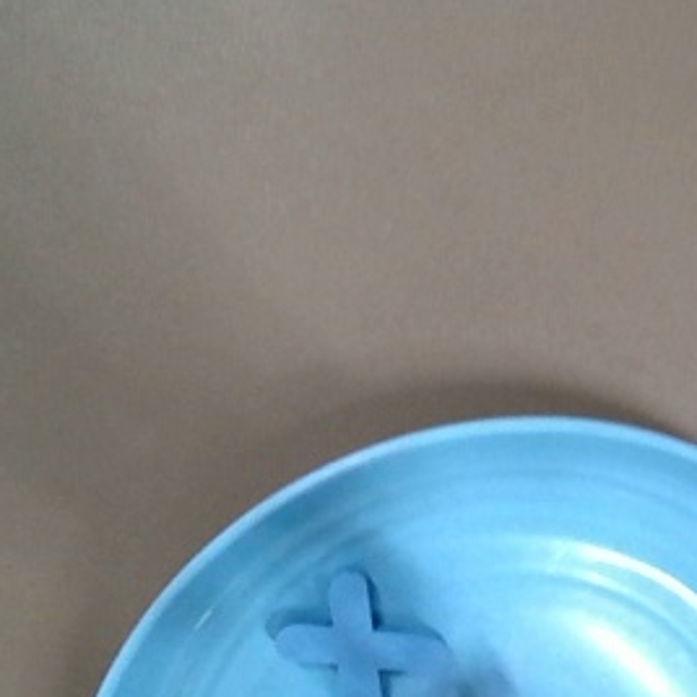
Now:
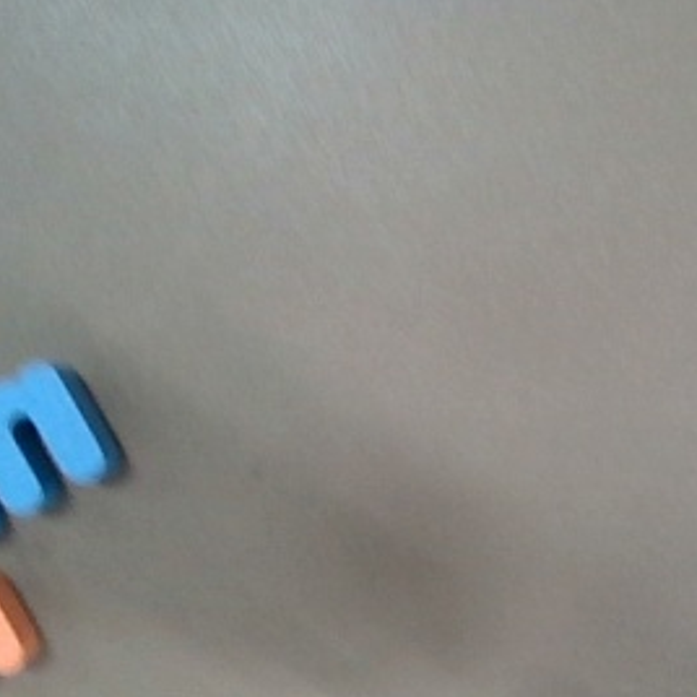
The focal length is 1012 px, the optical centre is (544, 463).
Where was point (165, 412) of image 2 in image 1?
out of view
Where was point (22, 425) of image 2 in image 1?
out of view
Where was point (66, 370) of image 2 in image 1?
out of view
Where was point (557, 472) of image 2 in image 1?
out of view
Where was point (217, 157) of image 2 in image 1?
out of view
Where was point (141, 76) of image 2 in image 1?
out of view
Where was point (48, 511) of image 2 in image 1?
out of view
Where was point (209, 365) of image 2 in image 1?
out of view
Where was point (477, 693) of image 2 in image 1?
out of view
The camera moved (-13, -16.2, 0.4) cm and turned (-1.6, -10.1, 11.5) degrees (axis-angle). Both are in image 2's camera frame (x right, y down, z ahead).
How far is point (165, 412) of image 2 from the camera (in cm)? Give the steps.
Match in image 1: out of view, so can't triangulate
Depth ≈ 20.0 cm
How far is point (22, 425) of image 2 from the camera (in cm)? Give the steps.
Match in image 1: out of view, so can't triangulate
Depth ≈ 19.5 cm
